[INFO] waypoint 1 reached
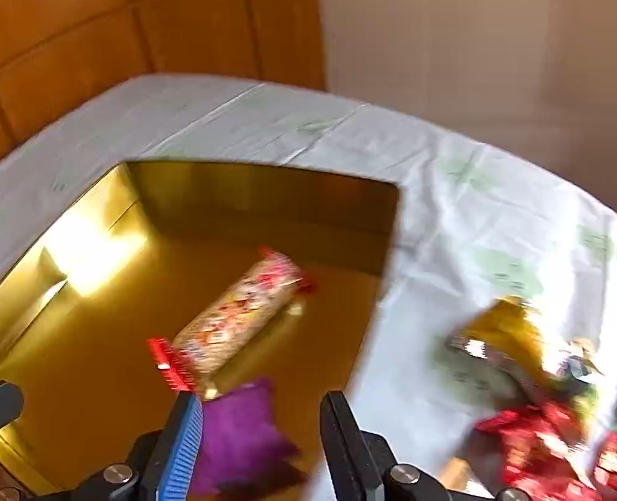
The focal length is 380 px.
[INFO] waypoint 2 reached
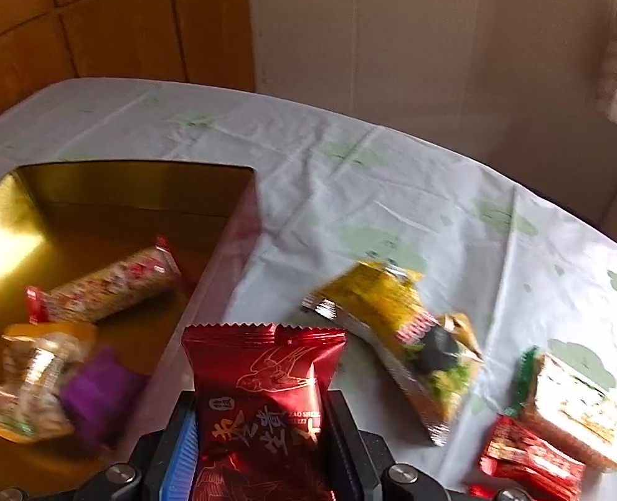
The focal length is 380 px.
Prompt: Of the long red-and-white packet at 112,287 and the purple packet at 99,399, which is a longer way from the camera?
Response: the long red-and-white packet

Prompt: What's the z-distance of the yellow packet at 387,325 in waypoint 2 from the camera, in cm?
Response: 20.7 centimeters

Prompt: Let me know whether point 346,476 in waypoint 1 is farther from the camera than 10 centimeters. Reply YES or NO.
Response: NO

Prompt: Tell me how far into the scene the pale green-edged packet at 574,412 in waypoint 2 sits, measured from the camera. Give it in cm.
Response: 17.8 centimeters

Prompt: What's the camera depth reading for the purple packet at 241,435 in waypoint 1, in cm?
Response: 16.5 centimeters

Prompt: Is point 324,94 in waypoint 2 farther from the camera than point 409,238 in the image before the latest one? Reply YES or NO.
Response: YES

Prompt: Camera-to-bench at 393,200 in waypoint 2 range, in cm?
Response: 32.6 centimeters

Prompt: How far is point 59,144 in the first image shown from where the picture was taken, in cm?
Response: 52.7 centimeters

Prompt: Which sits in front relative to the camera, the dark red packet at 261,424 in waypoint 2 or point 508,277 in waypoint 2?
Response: the dark red packet at 261,424 in waypoint 2

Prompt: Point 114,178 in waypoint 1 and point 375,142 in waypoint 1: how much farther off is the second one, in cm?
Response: 7.3 centimeters

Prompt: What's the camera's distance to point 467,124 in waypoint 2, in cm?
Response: 116.7 centimeters

